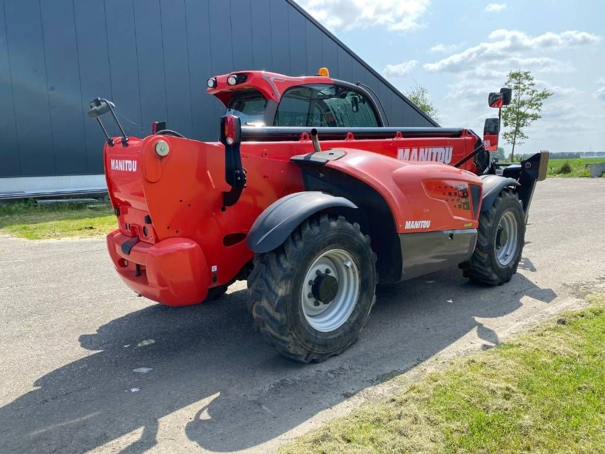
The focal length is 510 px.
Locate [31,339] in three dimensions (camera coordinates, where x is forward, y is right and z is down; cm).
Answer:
(414, -222, 92)

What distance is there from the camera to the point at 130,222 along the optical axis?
379cm

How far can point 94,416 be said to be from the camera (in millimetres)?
2922

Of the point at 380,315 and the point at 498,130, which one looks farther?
the point at 498,130

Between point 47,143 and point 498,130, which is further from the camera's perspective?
point 47,143

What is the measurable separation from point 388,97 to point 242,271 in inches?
596

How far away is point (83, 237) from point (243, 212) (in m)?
6.08

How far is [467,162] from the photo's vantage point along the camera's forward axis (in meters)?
6.05

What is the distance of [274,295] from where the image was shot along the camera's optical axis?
3248mm

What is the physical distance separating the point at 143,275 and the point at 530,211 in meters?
9.36

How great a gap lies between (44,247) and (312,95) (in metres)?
5.32

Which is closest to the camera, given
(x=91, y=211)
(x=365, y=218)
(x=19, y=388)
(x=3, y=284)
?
(x=19, y=388)

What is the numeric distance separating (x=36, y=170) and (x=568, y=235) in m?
12.6

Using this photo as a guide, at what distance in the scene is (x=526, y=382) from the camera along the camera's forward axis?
10.0 ft

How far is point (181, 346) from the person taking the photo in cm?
394

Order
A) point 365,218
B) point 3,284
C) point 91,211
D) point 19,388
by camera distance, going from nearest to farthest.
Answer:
point 19,388, point 365,218, point 3,284, point 91,211

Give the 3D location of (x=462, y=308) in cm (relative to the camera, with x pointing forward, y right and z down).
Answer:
(462, 146, 75)

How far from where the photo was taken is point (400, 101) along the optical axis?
59.3 ft

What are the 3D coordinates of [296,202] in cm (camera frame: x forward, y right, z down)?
(346, -4, -17)

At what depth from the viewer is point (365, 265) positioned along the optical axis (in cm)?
375

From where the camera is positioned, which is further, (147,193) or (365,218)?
(365,218)

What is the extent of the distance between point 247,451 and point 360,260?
5.35 feet

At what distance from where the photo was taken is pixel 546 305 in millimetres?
4602
